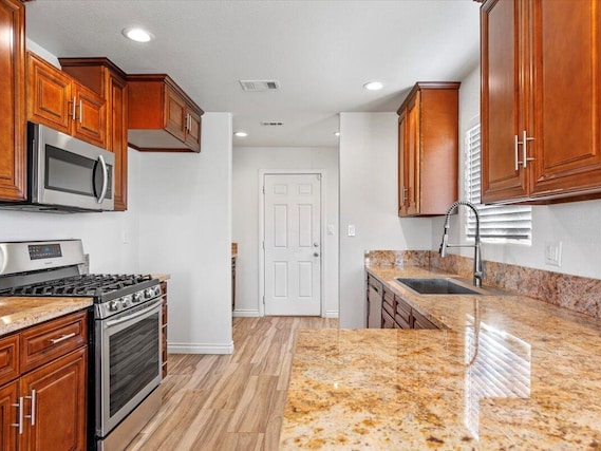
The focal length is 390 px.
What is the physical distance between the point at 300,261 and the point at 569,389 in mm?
4683

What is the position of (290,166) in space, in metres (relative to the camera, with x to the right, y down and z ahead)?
(-0.13, -0.83, 5.46)

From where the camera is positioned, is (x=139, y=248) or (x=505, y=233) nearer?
(x=505, y=233)

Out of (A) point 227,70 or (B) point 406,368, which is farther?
(A) point 227,70

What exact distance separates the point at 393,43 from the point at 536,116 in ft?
4.20

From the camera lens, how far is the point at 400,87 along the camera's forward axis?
313 cm

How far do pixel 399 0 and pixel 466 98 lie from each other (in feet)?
4.04

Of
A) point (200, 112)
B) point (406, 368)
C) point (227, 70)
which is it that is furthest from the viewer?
point (200, 112)

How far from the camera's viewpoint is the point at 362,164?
3.79 m

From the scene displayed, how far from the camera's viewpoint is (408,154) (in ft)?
11.0

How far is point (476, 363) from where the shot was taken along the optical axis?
3.20 feet

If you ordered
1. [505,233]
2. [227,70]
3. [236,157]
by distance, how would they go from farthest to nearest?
[236,157] > [227,70] > [505,233]

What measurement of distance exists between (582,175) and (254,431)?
2208mm

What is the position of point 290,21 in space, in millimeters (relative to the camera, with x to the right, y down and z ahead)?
(-52, -1122, 2144)

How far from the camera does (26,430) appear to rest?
1.53 metres

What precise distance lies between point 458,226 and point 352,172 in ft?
3.79

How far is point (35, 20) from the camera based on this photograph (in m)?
2.18

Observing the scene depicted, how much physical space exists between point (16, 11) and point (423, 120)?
2609 mm

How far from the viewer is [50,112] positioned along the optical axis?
210cm

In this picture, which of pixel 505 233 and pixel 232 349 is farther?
pixel 232 349

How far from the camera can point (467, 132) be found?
9.50 feet

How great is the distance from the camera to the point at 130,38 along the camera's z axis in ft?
7.71

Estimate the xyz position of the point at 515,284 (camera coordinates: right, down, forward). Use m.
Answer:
(1.18, 0.32, 2.13)
